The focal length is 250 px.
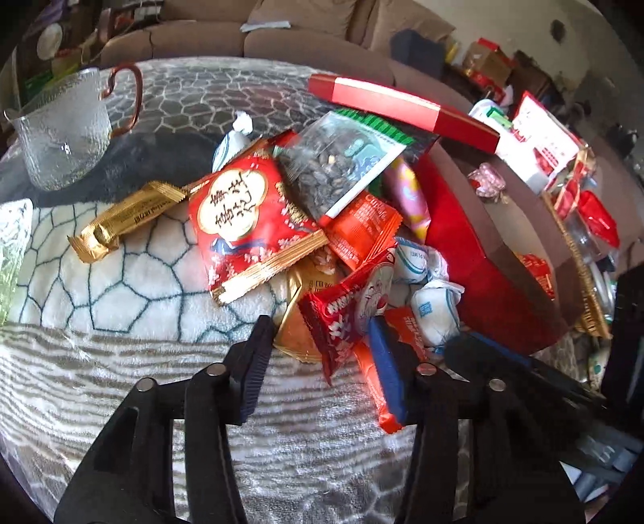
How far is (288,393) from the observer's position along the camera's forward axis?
4.28 inches

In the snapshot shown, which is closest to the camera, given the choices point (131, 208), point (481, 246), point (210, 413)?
point (210, 413)

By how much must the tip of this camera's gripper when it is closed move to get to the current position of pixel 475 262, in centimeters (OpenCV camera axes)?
(10.3, -3.4, 1.1)

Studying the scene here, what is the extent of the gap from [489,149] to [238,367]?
30.3cm

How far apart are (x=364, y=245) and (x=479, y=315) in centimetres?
11.2

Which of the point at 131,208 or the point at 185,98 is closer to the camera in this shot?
the point at 131,208

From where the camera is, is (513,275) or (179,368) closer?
(179,368)

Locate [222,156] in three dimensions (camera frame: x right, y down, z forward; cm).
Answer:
(-6.3, -6.7, 14.1)

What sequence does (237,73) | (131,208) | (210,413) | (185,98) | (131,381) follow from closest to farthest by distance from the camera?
(210,413) < (131,381) < (131,208) < (185,98) < (237,73)

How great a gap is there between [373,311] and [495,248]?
0.090 meters

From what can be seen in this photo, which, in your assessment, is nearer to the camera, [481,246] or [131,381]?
[131,381]

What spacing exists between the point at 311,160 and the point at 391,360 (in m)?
0.112

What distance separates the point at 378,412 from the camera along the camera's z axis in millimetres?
114

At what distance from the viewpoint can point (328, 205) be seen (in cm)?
12.7

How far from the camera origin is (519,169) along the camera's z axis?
32.5 centimetres

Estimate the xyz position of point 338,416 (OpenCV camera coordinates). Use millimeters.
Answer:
(10, 79, 109)

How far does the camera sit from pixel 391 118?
203mm

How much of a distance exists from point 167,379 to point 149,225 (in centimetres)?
9.4

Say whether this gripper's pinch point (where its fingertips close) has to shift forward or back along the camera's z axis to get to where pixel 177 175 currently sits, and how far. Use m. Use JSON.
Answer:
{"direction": "forward", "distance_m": 0.027}

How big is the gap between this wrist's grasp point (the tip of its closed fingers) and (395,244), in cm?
6.1

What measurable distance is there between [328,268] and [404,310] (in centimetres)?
5.2

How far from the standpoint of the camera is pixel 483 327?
161 millimetres

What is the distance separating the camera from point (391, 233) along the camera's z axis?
0.453ft

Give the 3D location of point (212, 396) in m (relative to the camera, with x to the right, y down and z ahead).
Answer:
(-0.033, 0.041, 0.062)

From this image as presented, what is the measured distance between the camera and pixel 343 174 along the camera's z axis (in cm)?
12.9

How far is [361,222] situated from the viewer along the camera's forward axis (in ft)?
0.435

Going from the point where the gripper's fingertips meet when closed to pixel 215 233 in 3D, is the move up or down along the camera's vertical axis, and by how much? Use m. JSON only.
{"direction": "up", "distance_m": 0.048}
